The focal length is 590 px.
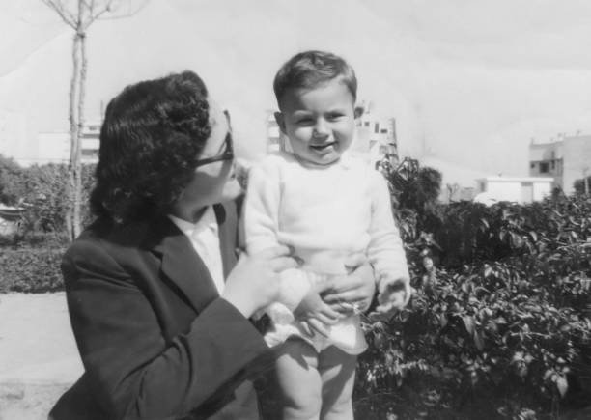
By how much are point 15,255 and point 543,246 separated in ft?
29.8

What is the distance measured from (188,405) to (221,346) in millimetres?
143

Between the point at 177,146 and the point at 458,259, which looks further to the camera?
the point at 458,259

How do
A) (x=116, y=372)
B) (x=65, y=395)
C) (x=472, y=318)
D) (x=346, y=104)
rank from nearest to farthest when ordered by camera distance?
(x=116, y=372) → (x=65, y=395) → (x=346, y=104) → (x=472, y=318)

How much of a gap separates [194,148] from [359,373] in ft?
5.71

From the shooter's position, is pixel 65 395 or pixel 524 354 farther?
pixel 524 354

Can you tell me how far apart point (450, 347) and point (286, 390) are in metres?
1.24

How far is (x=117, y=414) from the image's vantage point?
1284 mm

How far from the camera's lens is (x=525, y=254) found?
2799 mm

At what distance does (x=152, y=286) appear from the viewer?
1.38 metres

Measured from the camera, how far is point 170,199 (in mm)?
1427

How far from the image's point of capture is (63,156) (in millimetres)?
73938

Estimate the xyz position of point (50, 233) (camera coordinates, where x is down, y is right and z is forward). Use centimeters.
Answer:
(52, -547, 1323)

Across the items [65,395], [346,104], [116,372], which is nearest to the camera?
[116,372]

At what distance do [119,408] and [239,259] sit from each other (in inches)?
17.9

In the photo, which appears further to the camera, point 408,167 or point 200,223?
point 408,167

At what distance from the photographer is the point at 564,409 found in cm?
279

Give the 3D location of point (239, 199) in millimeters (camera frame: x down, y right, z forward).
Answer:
(-33, -174, 1854)

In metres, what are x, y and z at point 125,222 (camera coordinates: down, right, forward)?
(0.03, -0.42, 1.44)

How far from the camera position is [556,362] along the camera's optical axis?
2627 mm

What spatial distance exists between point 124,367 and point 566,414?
2.31m

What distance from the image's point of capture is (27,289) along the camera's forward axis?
9.61 m

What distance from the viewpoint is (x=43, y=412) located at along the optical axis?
4117 millimetres
